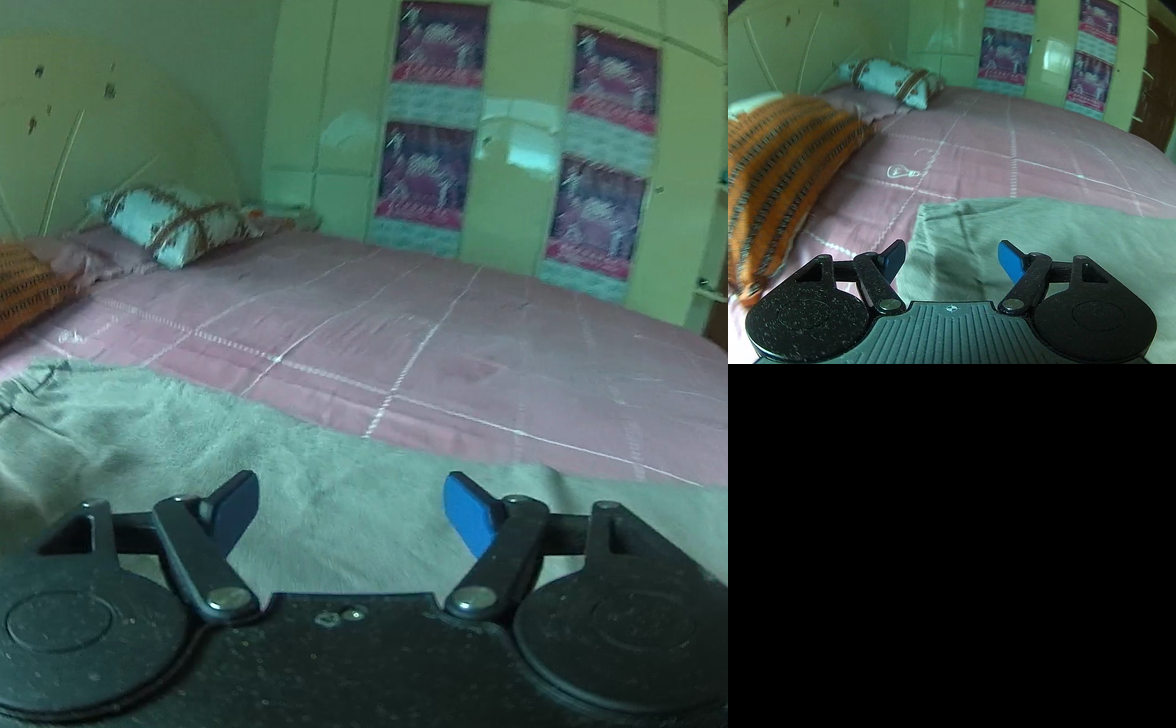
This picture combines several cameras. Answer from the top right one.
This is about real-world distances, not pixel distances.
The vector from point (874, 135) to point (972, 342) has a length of 0.468 m.
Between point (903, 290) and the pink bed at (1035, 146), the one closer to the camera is point (903, 290).
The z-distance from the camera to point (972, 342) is 0.047 m.
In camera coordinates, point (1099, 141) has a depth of 0.612 m.
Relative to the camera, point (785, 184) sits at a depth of 0.201 m.
